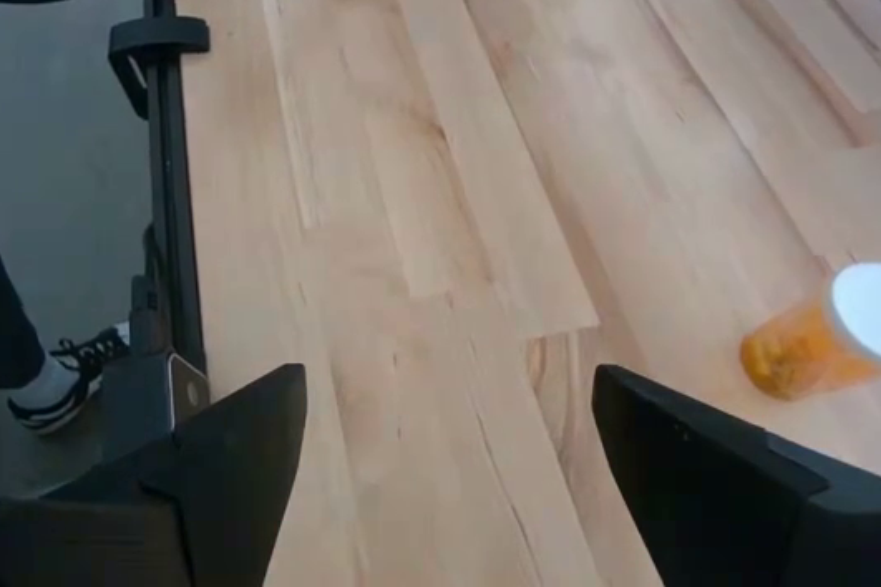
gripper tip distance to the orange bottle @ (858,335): 18.9 centimetres
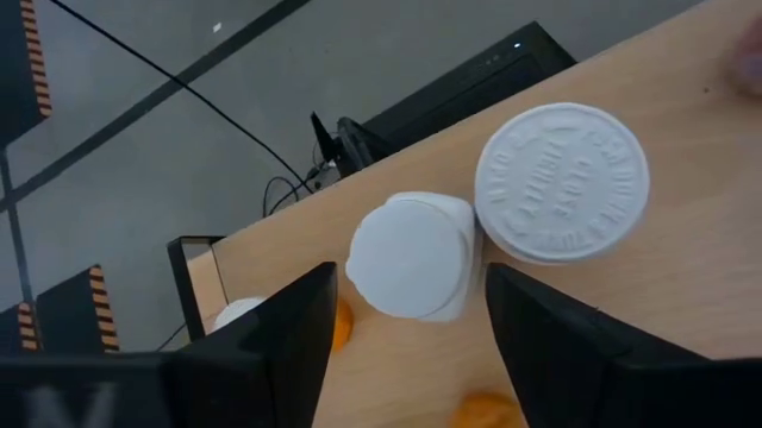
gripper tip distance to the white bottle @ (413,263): 1.5 centimetres
